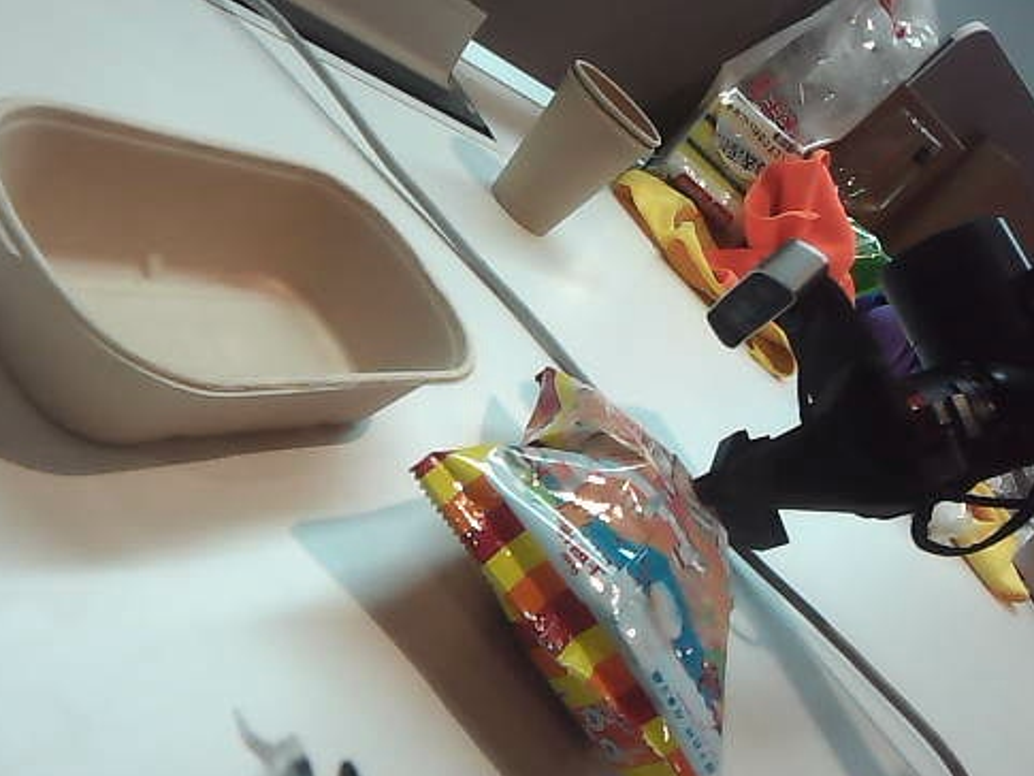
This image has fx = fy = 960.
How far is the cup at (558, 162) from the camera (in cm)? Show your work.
True span: about 11.6 cm
Edges: (509, 212), (626, 95)
Span in the image = sqrt((626 - 509)^2 + (212 - 95)^2) = 165 px
Depth = focal length * true span / span in the image = 960 * 11.6 / 165 = 67.5 cm
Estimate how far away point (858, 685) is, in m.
0.533
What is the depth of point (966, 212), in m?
1.309
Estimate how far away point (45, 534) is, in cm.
25.4
